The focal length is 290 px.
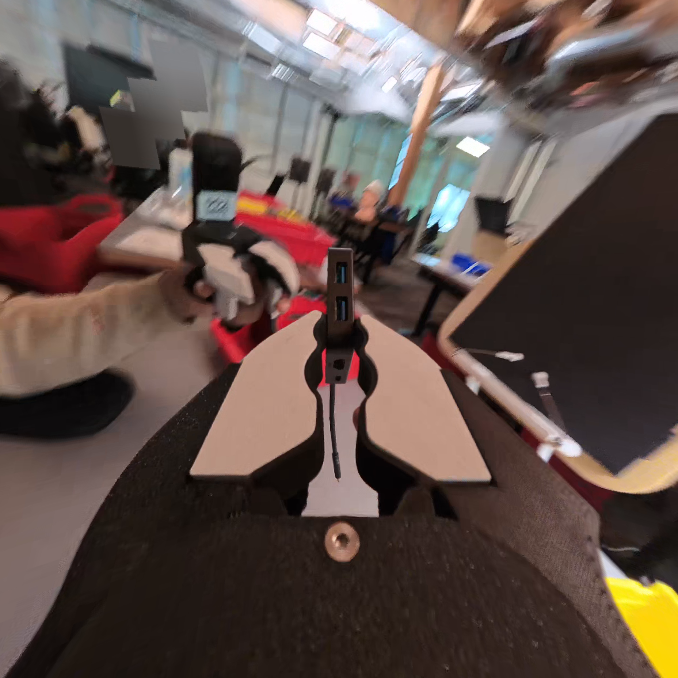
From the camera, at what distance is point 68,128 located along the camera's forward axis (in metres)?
3.344

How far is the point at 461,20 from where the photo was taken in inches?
141.75

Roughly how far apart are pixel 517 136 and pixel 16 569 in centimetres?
620.3

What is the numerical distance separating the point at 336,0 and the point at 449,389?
4381 millimetres

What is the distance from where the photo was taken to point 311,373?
9.5 centimetres

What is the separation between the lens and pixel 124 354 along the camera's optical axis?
37.6cm

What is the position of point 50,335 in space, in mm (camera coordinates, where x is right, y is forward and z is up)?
(-331, 342, 4)

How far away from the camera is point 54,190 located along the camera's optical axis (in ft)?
10.828

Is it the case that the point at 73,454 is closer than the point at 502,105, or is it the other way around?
the point at 73,454

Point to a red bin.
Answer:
[235,342]

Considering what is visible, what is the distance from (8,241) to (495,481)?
998 millimetres

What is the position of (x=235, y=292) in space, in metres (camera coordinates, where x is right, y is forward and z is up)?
(-0.083, 0.235, 0.037)

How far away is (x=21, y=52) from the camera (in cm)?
416.8

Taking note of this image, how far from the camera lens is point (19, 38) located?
4.108 meters

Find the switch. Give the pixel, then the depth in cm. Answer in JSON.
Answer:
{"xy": [339, 288], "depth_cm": 12.9}

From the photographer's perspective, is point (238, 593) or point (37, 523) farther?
point (37, 523)

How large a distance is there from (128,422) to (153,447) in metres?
0.425

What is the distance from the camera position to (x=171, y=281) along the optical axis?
33.7 cm
